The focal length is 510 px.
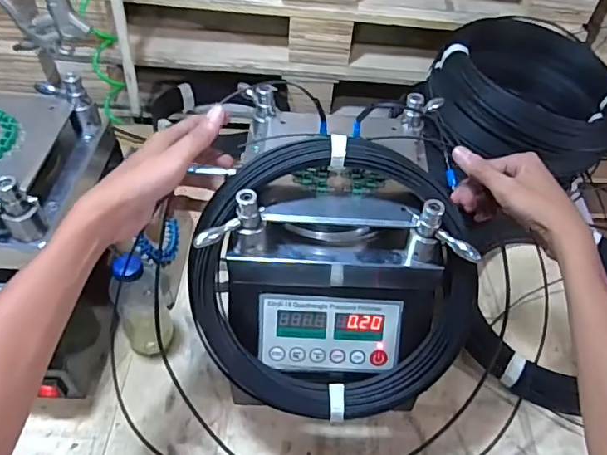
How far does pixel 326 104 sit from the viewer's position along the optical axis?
109.6 cm

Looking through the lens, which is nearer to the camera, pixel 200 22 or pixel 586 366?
pixel 586 366

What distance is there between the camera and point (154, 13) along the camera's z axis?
113.5 centimetres

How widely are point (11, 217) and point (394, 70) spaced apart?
2.569 feet

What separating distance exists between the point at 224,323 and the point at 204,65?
2.249 ft

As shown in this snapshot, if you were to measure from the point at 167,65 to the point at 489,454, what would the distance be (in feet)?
2.961

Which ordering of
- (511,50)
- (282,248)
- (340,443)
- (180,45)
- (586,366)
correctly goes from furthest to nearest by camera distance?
(180,45) → (511,50) → (340,443) → (282,248) → (586,366)

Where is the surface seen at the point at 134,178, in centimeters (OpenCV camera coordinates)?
(-14.2, -4.2, 43.7)

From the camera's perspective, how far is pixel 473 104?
2.514 feet

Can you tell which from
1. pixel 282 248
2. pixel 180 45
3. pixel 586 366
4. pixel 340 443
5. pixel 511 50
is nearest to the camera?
pixel 586 366

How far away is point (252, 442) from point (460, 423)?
0.263 m

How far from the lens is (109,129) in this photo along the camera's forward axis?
0.657 m

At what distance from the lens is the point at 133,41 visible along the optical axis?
1.051 m

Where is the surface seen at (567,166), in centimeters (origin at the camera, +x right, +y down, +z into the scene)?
(42.4, -9.8, 79.4)

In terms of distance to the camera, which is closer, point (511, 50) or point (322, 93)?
point (511, 50)

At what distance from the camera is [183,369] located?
67.6cm

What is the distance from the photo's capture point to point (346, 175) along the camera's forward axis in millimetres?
539

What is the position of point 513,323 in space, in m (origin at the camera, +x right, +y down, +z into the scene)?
(0.307, 0.140, 0.726)

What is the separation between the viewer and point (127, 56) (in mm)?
958

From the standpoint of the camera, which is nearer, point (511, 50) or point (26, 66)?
point (511, 50)

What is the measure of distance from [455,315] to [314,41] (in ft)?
2.214

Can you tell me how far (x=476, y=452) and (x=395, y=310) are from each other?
0.228 m

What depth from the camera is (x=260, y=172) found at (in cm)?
48.9
